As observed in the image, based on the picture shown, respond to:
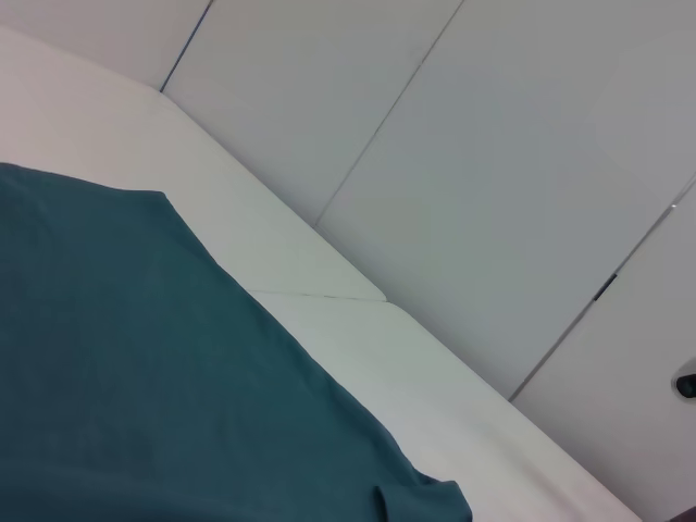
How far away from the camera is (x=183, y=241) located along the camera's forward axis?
0.619 meters

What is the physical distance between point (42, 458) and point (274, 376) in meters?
0.219

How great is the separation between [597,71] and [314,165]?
0.419 metres

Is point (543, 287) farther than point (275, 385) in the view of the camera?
Yes

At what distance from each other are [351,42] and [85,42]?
0.400 metres

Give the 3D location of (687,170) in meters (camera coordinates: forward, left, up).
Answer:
(0.767, -0.397, 0.109)

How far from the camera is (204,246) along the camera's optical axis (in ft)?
2.155

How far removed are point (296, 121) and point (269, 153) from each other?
70 mm

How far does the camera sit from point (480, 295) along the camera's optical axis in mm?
881

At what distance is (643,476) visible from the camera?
77.2 centimetres

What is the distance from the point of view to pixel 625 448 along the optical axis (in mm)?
782

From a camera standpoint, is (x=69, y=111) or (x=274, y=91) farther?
(x=274, y=91)

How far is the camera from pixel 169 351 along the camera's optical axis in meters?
0.443

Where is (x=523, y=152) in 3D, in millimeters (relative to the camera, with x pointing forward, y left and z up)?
(866, -238, 147)

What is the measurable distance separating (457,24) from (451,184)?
8.75 inches

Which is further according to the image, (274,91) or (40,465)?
(274,91)

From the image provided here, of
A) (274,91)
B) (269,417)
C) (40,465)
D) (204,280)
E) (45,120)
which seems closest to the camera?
(40,465)

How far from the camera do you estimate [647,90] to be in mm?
794

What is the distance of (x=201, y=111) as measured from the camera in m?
1.132

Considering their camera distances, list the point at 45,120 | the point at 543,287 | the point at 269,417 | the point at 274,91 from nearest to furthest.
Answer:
the point at 269,417 → the point at 45,120 → the point at 543,287 → the point at 274,91

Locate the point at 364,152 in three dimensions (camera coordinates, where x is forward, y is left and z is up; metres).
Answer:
(0.987, -0.036, 0.168)

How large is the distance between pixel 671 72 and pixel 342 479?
0.634 meters

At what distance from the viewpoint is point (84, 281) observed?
0.457 m
